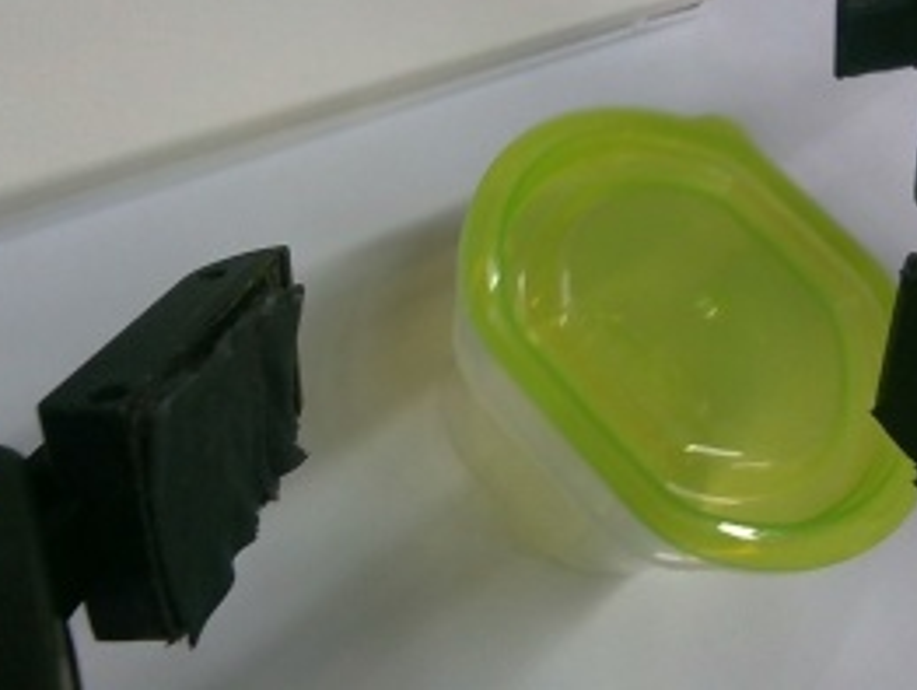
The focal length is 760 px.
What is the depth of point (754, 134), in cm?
31.2
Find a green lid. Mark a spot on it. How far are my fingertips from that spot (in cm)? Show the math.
Where the fingertips would meet: at (586, 320), depth ~ 11.4 cm
Green lid: at (677, 302), depth ~ 16.7 cm
Ahead = object depth - fingertip depth = 16.7 - 11.4 = 5.3 cm
Right of the fingertips ~ 2.5 cm
Down from the fingertips ~ 0.0 cm
Straight-line distance = sqrt(ahead**2 + right**2 + down**2) = sqrt(5.3**2 + 2.5**2 + 0.0**2) = 5.9 cm
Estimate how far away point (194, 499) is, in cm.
7.1
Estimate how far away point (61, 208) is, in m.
0.176
